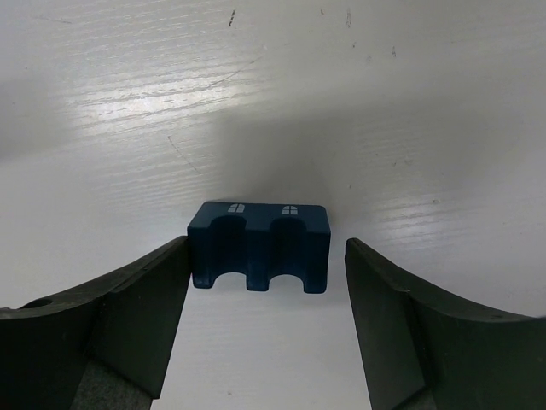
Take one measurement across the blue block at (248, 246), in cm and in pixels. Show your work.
Actual span ≈ 5.8 cm
Edge pixels: (190, 244), (329, 249)
Span in the image = √((329 − 190)² + (249 − 244)²) = 139 px
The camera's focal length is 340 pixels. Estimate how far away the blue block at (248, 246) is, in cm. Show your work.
Distance from the camera = focal length × actual span / span in the image = 340 × 5.8 / 139 = 14.2 cm
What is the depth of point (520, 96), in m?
0.140
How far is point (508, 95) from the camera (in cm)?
14.0
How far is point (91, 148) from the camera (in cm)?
15.5
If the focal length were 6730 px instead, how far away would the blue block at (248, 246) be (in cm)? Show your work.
Distance from the camera = focal length × actual span / span in the image = 6730 × 5.8 / 139 = 280.8 cm
